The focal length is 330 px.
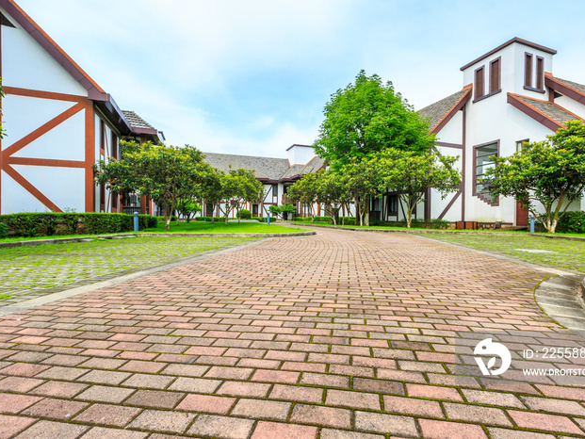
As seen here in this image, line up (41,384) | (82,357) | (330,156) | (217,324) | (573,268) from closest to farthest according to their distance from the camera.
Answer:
(41,384)
(82,357)
(217,324)
(573,268)
(330,156)

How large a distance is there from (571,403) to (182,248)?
9.68 metres

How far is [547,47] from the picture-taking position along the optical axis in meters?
22.8

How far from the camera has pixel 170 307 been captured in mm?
3686

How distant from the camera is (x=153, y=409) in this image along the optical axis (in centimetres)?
178

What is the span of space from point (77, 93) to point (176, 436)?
19.3 meters

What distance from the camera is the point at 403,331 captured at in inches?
114

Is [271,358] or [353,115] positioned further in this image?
[353,115]

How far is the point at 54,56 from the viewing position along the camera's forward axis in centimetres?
1594

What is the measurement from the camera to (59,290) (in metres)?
4.49

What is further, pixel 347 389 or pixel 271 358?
pixel 271 358

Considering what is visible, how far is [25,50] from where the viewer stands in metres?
15.6

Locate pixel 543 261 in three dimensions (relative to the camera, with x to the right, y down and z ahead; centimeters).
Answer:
(572, 95, 722)

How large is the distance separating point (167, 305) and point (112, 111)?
59.9 ft

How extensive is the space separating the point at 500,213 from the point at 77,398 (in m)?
26.7

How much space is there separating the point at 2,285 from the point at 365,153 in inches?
1014

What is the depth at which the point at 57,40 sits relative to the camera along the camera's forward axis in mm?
16749

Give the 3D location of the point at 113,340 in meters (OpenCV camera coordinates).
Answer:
(-1.46, 0.99, 2.74)

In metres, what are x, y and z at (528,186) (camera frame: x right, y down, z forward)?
(13.34, -1.84, 17.96)

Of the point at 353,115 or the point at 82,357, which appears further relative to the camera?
the point at 353,115

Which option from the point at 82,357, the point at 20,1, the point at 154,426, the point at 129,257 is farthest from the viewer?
the point at 20,1

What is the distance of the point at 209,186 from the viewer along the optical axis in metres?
22.6

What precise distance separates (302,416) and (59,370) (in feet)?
5.50
